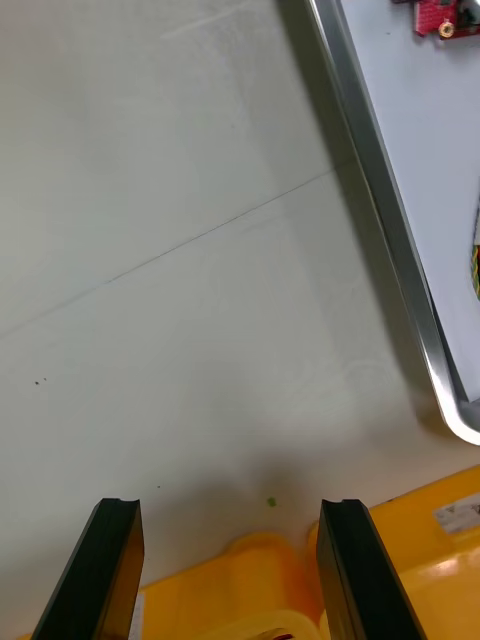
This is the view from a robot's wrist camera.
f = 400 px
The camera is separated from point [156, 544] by 29.2 centimeters.
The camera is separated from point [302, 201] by 22.4 centimeters.
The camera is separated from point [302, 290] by 23.7 centimeters.
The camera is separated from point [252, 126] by 21.2 centimeters.
